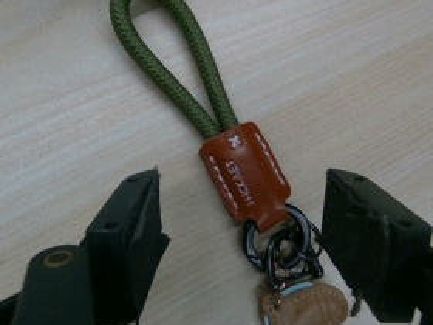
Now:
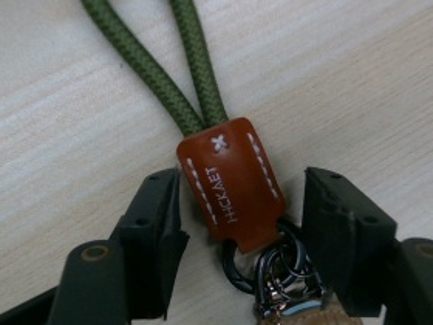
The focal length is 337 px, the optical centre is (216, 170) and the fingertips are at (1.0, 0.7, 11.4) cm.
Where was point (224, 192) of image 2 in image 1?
[242, 181]
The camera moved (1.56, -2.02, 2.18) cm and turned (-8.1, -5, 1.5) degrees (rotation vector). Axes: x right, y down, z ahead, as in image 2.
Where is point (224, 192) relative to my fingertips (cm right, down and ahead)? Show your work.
Same point in image 1: (242, 181)
Lens distortion: small
Without the rotation = (242, 181) rotated by (8.1, 5, -1.5) degrees = (272, 132)
Disparity in y = 132 - 192 = -60 px
Pixels from centre = 132 - 170 = -38 px
Depth = (focal length * move down - pixels from centre * move ahead) / disparity = (337 * (-2.02) - (-38) * 2.18) / (-60) = (-680.74 - (-82.84)) / (-60) = -597.9 / (-60) = 10.0 cm
Right of the camera = (x - centre x) * depth / focal length = (224 - 216) * 10.0 / 337 = 0.2 cm
Down from the camera = (y - centre y) * depth / focal length = (192 - 170) * 10.0 / 337 = 0.7 cm
Offset = (right, down, depth) - fingertips = (0.2, 0.7, 10.0) - (1.0, 0.7, 11.4) = (-0.8, 0.0, -1.4) cm
Between the fingers? yes
